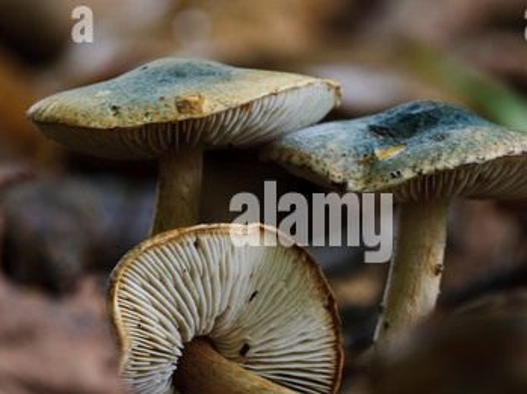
> The length of the yellowish mushroom cap near (181, 109) is what?
2 in.
